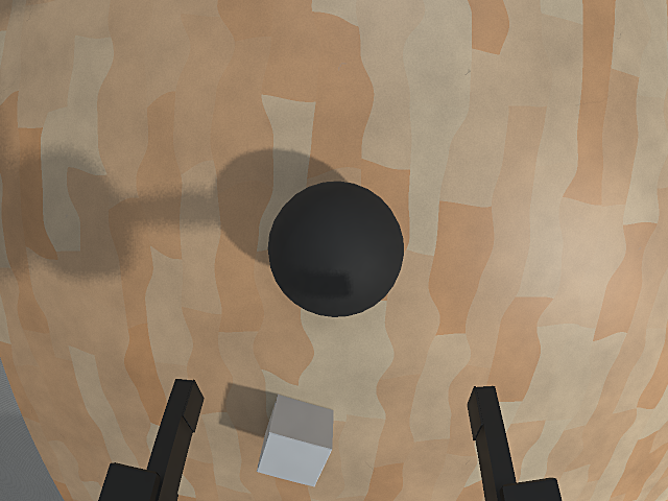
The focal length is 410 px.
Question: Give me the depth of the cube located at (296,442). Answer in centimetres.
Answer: Roughly 22.9 cm.

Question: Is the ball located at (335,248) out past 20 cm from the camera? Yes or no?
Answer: No.

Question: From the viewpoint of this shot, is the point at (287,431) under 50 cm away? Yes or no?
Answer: Yes.

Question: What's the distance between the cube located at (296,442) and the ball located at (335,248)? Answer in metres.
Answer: Roughly 0.135 m.

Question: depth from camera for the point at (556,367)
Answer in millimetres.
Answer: Roughly 255 mm.

